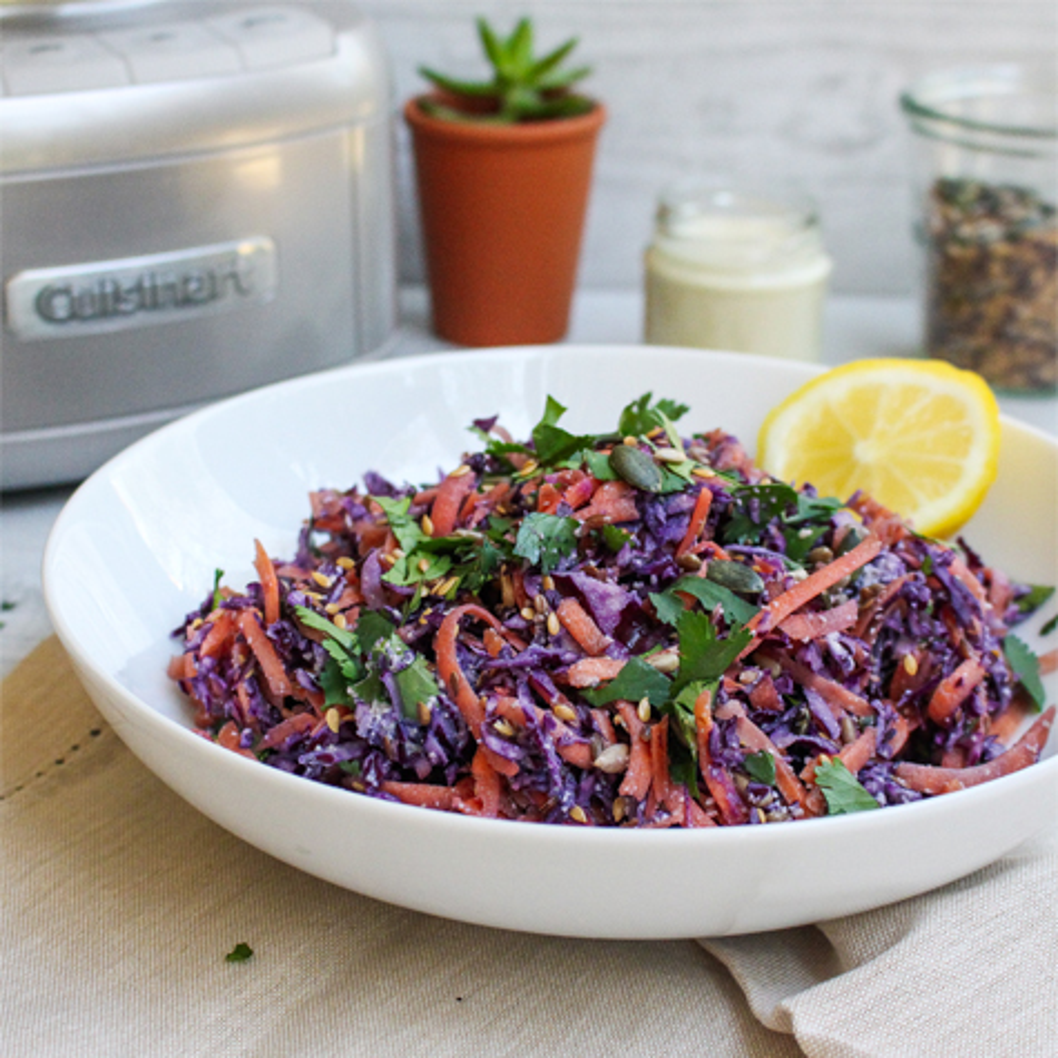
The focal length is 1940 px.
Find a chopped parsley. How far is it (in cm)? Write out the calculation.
Position in the image: (1025, 669)
Endpoints: (1007, 635), (1043, 704)
Size in pixels = sqrt((1043 - 1007)**2 + (704 - 635)**2) = 78 px
Real size ~ 2.0 cm
Distance from the camera = focal length * real size / size in pixels = 1940 * 2.0 / 78 = 49.7 cm
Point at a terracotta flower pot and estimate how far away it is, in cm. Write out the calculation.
Position in the image: (502, 223)
Endpoints: (497, 344), (506, 125)
Size in pixels = sqrt((506 - 497)**2 + (344 - 125)**2) = 219 px
Real size ~ 7.8 cm
Distance from the camera = focal length * real size / size in pixels = 1940 * 7.8 / 219 = 69.1 cm
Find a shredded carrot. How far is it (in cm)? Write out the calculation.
Position in the image: (811, 589)
Endpoints: (740, 655), (878, 540)
Size in pixels = sqrt((878 - 740)**2 + (655 - 540)**2) = 180 px
Real size ~ 4.3 cm
Distance from the camera = focal length * real size / size in pixels = 1940 * 4.3 / 180 = 46.3 cm
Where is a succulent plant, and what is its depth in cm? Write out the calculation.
Position in the image: (511, 83)
Endpoints: (422, 101), (589, 72)
Size in pixels = sqrt((589 - 422)**2 + (101 - 72)**2) = 169 px
Real size ~ 6.0 cm
Distance from the camera = focal length * real size / size in pixels = 1940 * 6.0 / 169 = 68.9 cm
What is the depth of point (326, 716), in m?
0.45
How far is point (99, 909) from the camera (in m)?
0.45
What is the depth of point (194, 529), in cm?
52.3
